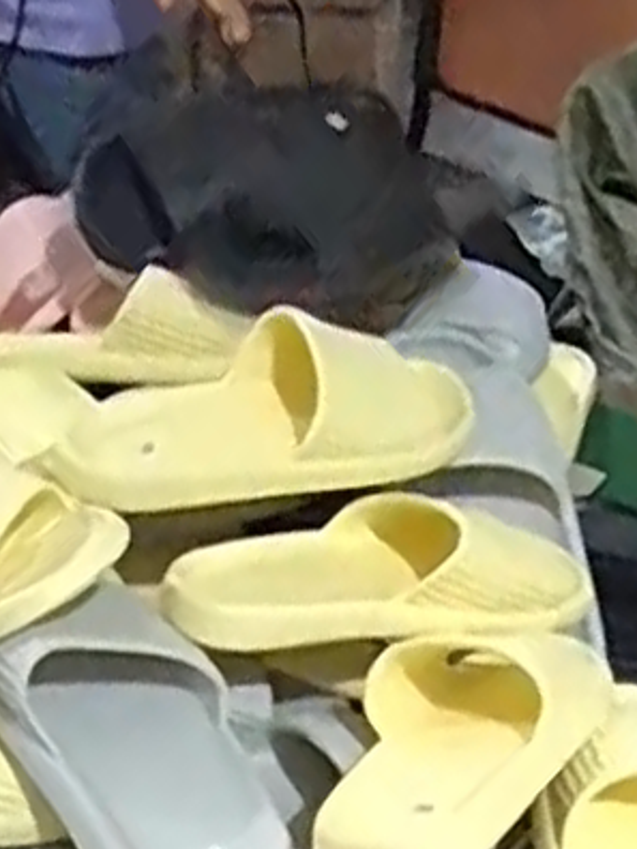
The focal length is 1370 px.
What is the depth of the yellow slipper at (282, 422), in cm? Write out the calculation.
Opposite edges: (40, 457), (471, 404)
Physical size across the line of sight ≈ 25.0 cm
Apparent size = sqrt((471 - 40)^2 + (457 - 404)^2) = 434 px
Distance = focal length * physical size / apparent size = 1370 * 25.0 / 434 = 78.9 cm
